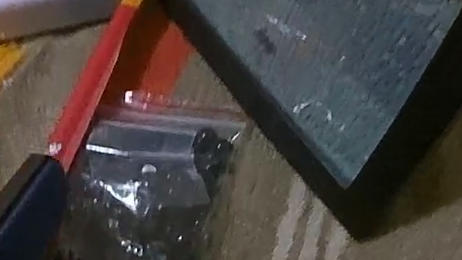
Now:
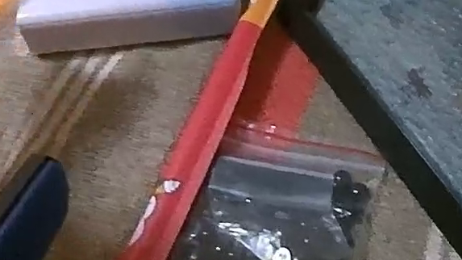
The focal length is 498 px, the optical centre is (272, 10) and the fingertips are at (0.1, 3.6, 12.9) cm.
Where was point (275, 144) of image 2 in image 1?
[150, 109]
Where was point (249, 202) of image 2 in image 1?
[120, 158]
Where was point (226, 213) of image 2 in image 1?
[100, 170]
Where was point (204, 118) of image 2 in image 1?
[85, 90]
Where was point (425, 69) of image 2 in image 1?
[268, 28]
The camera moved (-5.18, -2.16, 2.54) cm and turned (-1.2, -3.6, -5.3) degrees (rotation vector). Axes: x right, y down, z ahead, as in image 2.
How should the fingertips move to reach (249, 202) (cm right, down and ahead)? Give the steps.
Same point in image 1: (120, 158)
Lens distortion: too large to triangulate
Depth by eye ≈ 19.6 cm
Right of the camera ≈ -1.0 cm
Down from the camera ≈ 8.0 cm
Offset = (right, down, depth) − fingertips = (-1.0, 8.0, 19.6) − (0.1, 3.6, 12.9) = (-1.1, 4.4, 6.7) cm
Between the fingers? no
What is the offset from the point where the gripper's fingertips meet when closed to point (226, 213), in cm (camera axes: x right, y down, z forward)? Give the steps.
Same point in image 1: (100, 170)
Lens distortion: too large to triangulate
Depth by eye ≈ 19.2 cm
Right of the camera ≈ -1.9 cm
Down from the camera ≈ 8.3 cm
Offset = (right, down, depth) − fingertips = (-1.9, 8.3, 19.2) − (0.1, 3.6, 12.9) = (-2.0, 4.7, 6.3) cm
Between the fingers? no
